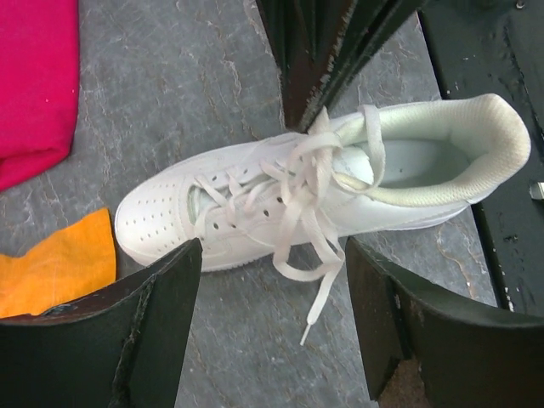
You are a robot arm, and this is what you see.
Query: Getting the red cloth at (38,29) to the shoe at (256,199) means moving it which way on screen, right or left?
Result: right
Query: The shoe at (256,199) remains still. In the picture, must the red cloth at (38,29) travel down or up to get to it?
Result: down
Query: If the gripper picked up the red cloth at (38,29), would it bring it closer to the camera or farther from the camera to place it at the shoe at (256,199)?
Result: closer
